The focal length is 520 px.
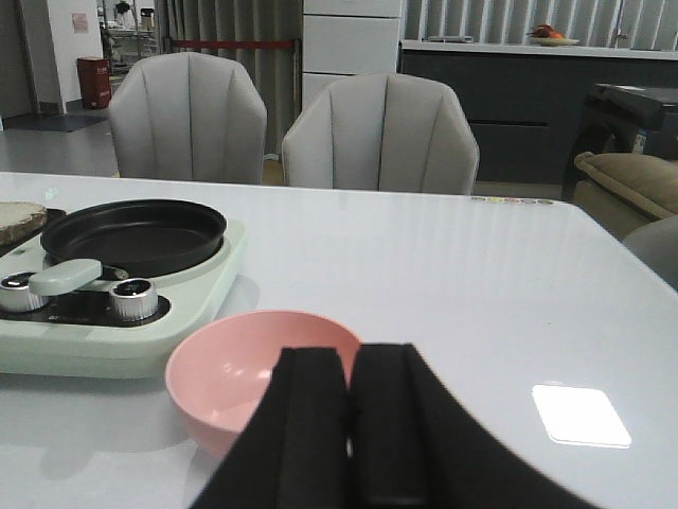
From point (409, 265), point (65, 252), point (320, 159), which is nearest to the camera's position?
point (65, 252)

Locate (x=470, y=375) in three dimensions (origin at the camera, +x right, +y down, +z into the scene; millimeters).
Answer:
(112, 111, 436)

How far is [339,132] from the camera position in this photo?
1335 millimetres

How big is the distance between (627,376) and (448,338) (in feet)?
0.49

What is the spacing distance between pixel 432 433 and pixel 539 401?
14.61 inches

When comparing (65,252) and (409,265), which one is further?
(409,265)

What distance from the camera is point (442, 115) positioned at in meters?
1.27

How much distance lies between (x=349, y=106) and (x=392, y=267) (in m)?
0.81

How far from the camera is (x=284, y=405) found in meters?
0.09

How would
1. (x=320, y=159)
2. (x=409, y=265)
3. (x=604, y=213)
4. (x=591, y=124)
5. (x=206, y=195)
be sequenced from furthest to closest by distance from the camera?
(x=591, y=124)
(x=604, y=213)
(x=320, y=159)
(x=206, y=195)
(x=409, y=265)

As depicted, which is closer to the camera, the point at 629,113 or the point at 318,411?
the point at 318,411

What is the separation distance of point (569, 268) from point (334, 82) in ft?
2.90

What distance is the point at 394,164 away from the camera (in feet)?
4.41

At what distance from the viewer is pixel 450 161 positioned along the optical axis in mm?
1241

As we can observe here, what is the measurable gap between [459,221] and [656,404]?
1.350 ft

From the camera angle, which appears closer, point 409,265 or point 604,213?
point 409,265

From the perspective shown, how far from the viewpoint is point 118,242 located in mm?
525

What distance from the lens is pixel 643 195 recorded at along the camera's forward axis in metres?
1.33

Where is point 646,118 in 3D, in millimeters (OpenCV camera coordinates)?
(984, -393, 1668)

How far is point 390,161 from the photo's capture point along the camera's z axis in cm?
134.8

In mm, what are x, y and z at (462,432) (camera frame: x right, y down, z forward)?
(19, 29, 80)

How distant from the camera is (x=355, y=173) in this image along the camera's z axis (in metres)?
1.36

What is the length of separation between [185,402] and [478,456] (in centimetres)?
29.1
